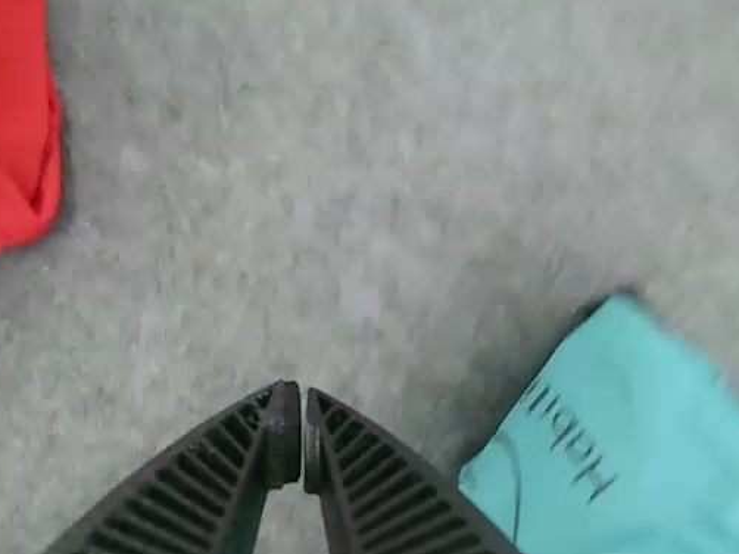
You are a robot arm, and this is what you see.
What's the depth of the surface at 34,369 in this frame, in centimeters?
27.6 cm
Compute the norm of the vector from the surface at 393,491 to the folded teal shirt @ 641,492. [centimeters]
25.8 cm
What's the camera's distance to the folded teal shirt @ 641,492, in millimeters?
318 mm
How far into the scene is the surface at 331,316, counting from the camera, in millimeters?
317 mm
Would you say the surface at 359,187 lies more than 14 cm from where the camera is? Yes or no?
yes
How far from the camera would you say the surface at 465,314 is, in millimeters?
336 mm
